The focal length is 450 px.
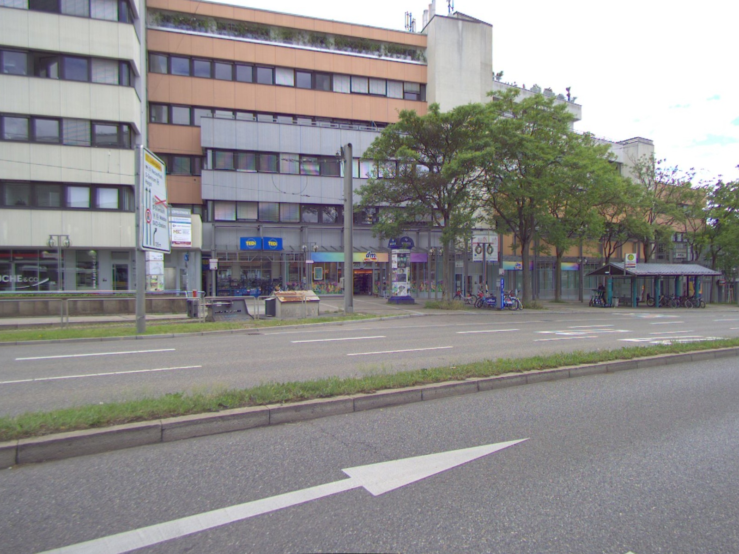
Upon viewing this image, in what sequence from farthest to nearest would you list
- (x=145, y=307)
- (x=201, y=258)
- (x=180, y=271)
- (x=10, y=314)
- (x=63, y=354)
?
1. (x=201, y=258)
2. (x=180, y=271)
3. (x=145, y=307)
4. (x=10, y=314)
5. (x=63, y=354)

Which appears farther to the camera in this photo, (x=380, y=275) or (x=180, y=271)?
(x=380, y=275)

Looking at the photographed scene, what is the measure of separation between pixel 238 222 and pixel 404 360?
26.5 meters

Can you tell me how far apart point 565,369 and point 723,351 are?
5.58m

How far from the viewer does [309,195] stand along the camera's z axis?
1436 inches

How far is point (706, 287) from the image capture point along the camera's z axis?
53.8m

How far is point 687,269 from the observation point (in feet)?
126

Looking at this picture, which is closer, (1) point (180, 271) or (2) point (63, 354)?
(2) point (63, 354)

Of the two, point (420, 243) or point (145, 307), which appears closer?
point (145, 307)

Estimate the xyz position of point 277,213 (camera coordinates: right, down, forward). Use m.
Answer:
(-7.36, -4.87, 36.04)

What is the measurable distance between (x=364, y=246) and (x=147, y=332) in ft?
80.6

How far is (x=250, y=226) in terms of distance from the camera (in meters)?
34.9

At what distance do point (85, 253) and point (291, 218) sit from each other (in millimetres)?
14937

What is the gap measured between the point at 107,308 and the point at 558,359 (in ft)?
62.7

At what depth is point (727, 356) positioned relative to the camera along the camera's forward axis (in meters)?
9.70

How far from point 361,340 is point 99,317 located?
37.4ft

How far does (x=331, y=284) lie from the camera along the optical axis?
37.1 metres

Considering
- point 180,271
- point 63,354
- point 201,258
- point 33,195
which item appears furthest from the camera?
point 201,258

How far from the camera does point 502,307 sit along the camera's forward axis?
1046 inches

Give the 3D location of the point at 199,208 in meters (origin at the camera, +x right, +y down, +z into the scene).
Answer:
(-13.80, -5.35, 36.40)

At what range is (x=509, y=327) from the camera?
16.5 meters

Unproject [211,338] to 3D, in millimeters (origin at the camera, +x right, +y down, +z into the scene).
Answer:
(-4450, 1666, 12674)

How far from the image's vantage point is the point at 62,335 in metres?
12.1
